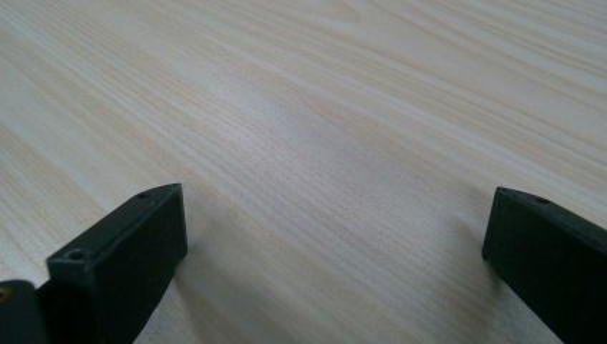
**Question:** Checking: how far is the point at column 192, row 278 from the point at column 455, row 119, in centimeters? Spell it out.
**Answer:** eleven centimetres

**Question:** Measured from the camera, is the point at column 153, row 327 farther than the point at column 534, row 168? Return a boolean.
**Answer:** false

**Question:** Please verify whether the lens is less than 7 centimetres from the point at column 151, row 168. Return a boolean.
**Answer:** false

**Question:** I need the actual distance from the point at column 232, row 108 to the point at column 193, row 214, not the on-screen one. Report lengths in centimeters. Spell it out.
**Answer:** five centimetres

**Question:** Camera distance of the point at column 193, row 214, in centimeters? Spell it out.
**Answer:** ten centimetres

